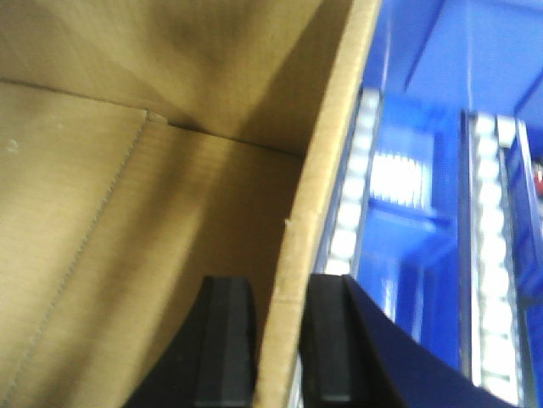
### What depth would a depth sensor at the camera report for the spot at (x=277, y=337), in millimeters?
The distance between the lens and the spot at (x=277, y=337) is 92 mm.

### Camera distance of the spot at (x=166, y=21), in millimeters?
In camera coordinates, the spot at (x=166, y=21) has a depth of 247 mm.

### In this picture, how far from the camera is the spot at (x=36, y=40), in millimeters?
The scene depth at the spot at (x=36, y=40) is 291 mm.

### Camera distance of the spot at (x=65, y=82), in millimeters?
In this image, the depth of the spot at (x=65, y=82) is roughly 330 mm.

### what depth is the spot at (x=83, y=330) at
Measure in millimeters.
The range from the camera to the spot at (x=83, y=330) is 264 mm.

### For this image, determine the depth of the spot at (x=95, y=136). Measure in millimeters.
In camera coordinates, the spot at (x=95, y=136) has a depth of 330 mm.

### Give me the depth of the spot at (x=470, y=40). Measure in millimeters.
From the lens, the spot at (x=470, y=40) is about 429 mm away.

